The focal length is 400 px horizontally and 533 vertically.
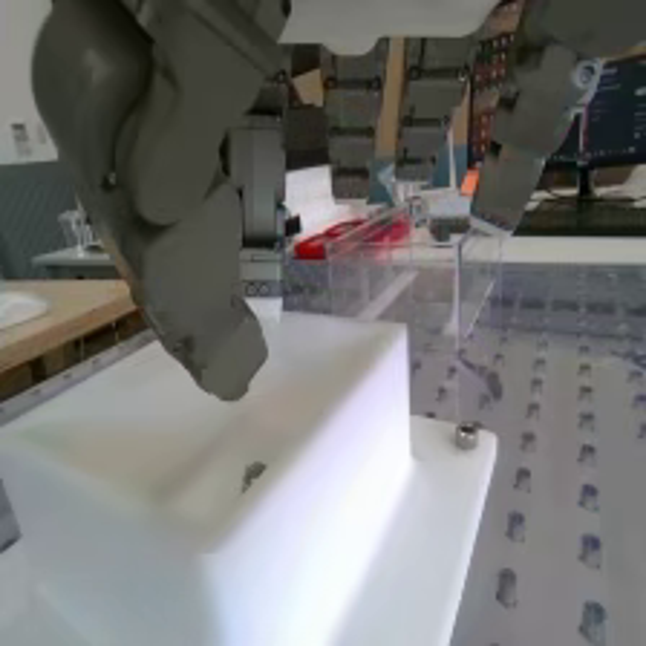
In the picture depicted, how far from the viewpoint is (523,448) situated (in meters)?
0.188

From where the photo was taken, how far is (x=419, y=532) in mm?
152

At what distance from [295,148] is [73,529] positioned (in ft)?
3.860

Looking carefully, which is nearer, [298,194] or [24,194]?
[298,194]

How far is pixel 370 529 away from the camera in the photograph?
14.3cm

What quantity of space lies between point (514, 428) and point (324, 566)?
130 millimetres

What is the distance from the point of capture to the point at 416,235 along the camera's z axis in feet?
1.398

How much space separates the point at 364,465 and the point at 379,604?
0.033m

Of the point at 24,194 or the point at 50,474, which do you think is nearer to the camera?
the point at 50,474

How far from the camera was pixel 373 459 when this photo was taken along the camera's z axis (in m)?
0.142

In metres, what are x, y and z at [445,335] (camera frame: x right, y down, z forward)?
(0.082, 0.008, 0.274)

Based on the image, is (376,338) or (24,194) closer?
(376,338)

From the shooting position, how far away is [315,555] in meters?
0.112

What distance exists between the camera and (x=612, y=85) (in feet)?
2.770

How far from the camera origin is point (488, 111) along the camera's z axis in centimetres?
100.2

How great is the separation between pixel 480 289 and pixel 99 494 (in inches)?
11.62

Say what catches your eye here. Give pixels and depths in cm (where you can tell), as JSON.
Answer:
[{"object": "bolt", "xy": [465, 436], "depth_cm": 18.6}, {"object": "clear box", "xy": [353, 275]}, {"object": "white container", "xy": [338, 462], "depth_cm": 12.0}]

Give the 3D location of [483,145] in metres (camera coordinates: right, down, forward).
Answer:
(0.404, -0.344, 1.019)
